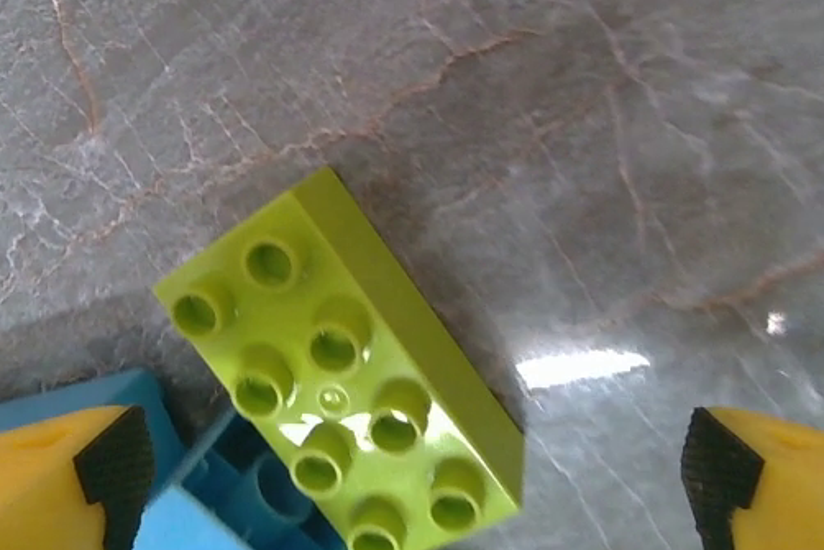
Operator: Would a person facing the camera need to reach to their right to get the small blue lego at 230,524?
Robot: yes
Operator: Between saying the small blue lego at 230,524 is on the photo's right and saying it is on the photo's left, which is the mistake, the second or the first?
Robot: the first
